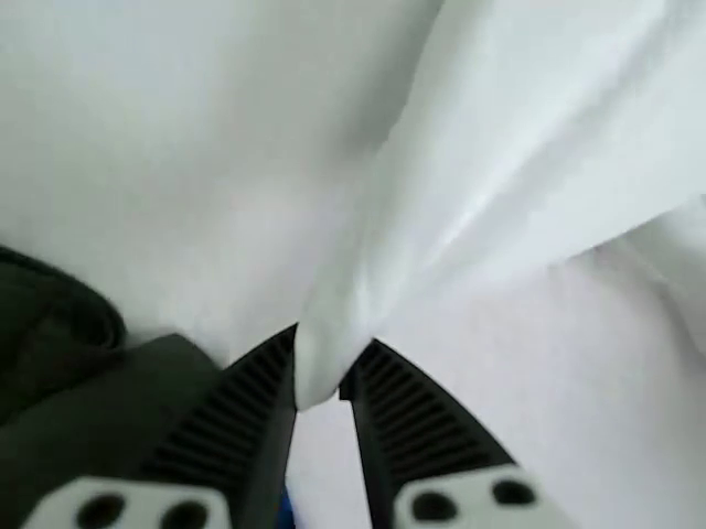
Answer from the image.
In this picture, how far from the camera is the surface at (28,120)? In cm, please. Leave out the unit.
17.8

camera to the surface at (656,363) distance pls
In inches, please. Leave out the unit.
7.9

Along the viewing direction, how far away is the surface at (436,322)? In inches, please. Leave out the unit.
7.8

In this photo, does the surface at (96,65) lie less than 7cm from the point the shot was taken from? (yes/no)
No.

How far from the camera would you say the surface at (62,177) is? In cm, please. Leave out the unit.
18.5

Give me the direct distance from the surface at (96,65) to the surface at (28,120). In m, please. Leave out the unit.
0.034

